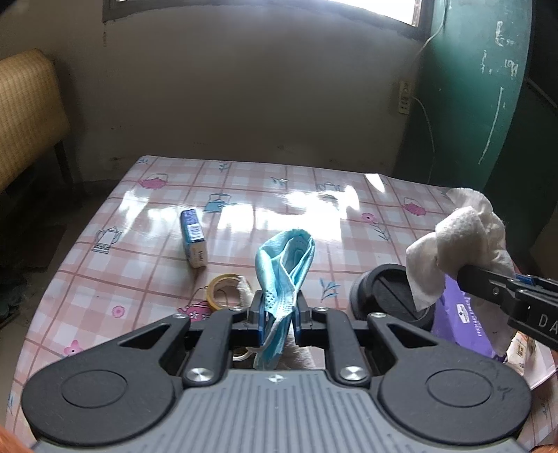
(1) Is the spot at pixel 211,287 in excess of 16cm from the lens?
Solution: yes
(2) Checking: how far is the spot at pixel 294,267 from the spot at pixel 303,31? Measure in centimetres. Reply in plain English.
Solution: I get 109.1cm.
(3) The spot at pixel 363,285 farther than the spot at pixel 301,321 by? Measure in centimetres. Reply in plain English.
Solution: 11.2cm behind.
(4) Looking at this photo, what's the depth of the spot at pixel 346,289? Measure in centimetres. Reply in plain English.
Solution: Maybe 36.8cm.
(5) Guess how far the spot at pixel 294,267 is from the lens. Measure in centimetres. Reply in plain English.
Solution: 15.8cm or so.
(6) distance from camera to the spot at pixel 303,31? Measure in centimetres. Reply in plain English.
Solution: The depth is 81.6cm.
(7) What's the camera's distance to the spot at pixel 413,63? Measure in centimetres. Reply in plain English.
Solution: I'd estimate 90.5cm.
